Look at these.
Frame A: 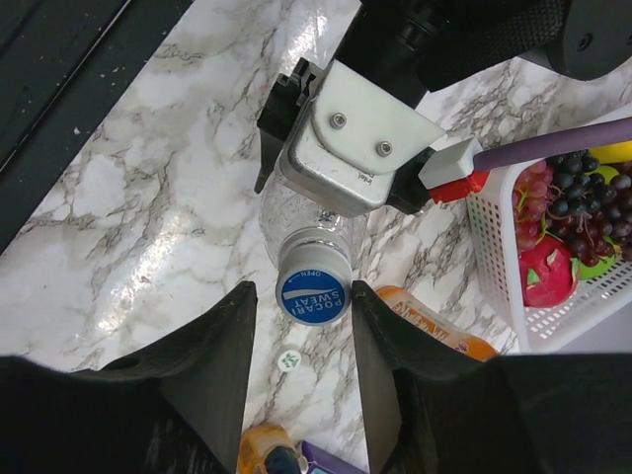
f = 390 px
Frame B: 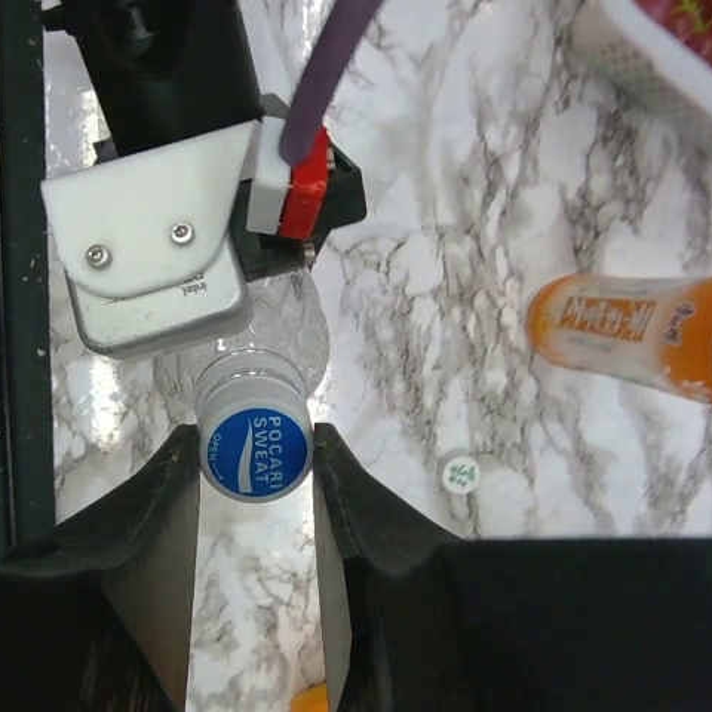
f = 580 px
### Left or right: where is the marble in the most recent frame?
right

